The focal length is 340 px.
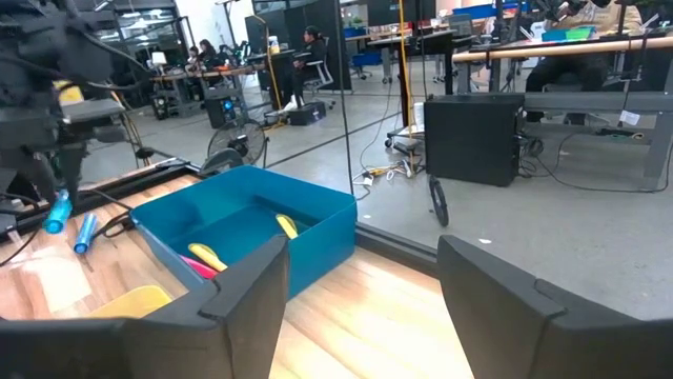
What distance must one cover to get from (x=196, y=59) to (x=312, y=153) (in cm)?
285.7

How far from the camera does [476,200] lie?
7.359ft

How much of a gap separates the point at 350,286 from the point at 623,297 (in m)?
1.58

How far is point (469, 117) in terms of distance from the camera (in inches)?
87.50

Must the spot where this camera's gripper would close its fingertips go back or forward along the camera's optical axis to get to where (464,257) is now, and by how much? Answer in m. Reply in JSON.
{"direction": "back", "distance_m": 0.021}

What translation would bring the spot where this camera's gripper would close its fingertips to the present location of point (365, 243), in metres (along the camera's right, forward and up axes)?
(0.028, 0.302, -0.043)

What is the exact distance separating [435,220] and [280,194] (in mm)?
1736

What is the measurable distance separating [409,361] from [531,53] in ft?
7.42

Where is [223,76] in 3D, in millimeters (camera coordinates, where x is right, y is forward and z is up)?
(-1753, 5438, 1853)

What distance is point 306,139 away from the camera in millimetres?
4156

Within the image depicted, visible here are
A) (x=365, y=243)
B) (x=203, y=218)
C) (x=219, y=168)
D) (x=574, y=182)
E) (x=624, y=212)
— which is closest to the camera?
(x=365, y=243)

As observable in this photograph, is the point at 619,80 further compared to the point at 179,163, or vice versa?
the point at 619,80

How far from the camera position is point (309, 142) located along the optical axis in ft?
13.13

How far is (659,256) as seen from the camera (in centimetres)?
155.1

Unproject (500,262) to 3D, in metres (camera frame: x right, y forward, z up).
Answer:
(0.041, 0.084, -0.017)

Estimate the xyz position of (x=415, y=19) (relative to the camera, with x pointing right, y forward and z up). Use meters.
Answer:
(0.590, 2.423, 1.233)

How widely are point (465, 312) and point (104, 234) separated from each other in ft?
1.99

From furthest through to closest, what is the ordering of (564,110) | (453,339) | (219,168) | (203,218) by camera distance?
(564,110), (219,168), (203,218), (453,339)

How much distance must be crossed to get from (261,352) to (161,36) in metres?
6.32

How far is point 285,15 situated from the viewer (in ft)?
15.66

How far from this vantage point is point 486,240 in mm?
1844

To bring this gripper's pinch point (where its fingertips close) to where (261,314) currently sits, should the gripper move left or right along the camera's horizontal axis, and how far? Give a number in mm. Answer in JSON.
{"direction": "left", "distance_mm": 26}

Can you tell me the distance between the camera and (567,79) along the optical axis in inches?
84.52

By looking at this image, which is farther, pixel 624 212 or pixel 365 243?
pixel 624 212

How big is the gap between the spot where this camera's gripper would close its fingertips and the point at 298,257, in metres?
0.23

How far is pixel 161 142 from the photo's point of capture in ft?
16.16

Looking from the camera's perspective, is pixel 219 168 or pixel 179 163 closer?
pixel 219 168
